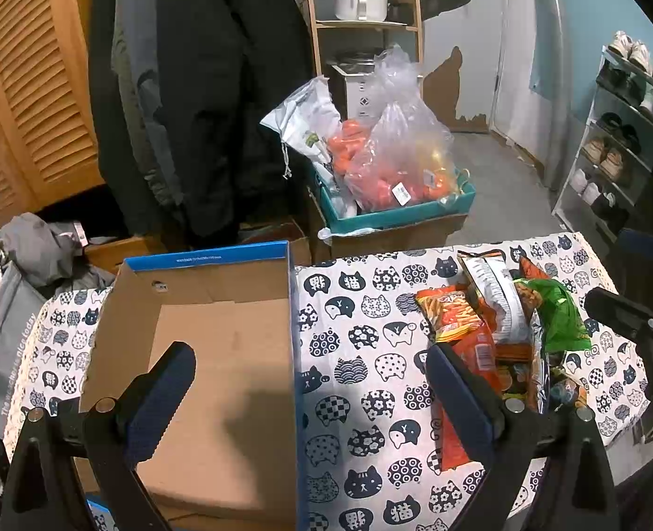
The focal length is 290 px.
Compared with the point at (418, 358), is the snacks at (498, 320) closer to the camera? yes
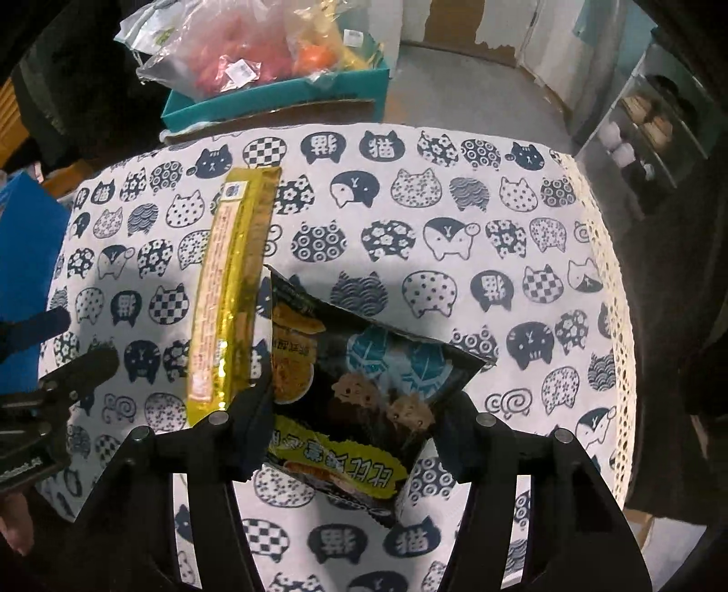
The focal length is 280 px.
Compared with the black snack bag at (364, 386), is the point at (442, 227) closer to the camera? no
